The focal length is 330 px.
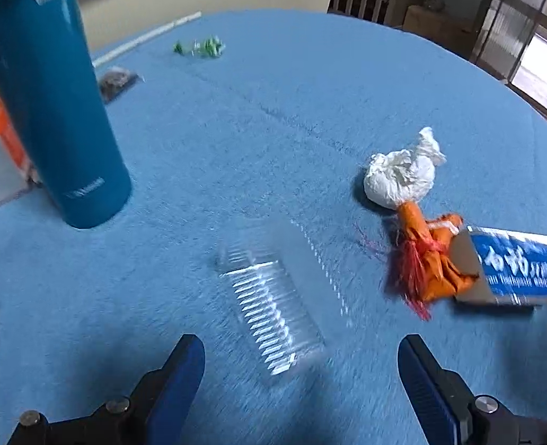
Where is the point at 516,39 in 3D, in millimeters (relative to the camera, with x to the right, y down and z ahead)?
(1419, -1174, 1329)

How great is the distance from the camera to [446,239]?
0.639 ft

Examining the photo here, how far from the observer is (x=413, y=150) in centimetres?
21.9

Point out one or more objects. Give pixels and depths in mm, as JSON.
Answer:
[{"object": "blue flattened box", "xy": [514, 270], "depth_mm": 169}, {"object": "blue table", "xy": [98, 273], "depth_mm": 193}, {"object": "teal bottle", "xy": [51, 87], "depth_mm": 137}]

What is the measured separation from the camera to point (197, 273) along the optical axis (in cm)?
19.7

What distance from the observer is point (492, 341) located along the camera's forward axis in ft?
0.57

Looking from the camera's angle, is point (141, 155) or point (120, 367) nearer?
point (120, 367)

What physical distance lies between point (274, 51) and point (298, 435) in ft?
1.39

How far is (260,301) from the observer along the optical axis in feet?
0.62

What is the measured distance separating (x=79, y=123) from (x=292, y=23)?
44.5 centimetres

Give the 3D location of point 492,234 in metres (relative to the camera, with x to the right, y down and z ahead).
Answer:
(0.146, 0.005, 0.184)

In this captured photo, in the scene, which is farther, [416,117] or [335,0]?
[335,0]

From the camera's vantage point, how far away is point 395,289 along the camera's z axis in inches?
7.73

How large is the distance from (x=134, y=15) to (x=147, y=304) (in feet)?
1.68

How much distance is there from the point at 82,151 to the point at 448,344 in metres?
0.26

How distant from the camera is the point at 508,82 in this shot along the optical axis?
171.0 centimetres

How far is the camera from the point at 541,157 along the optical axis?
31.6cm

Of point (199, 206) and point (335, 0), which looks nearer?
point (199, 206)
